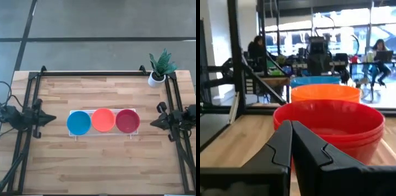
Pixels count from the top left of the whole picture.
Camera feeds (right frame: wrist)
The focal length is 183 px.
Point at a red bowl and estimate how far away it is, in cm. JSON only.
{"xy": [329, 127], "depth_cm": 25.8}
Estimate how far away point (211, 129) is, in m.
2.792
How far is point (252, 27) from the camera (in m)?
3.858
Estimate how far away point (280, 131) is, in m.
0.089
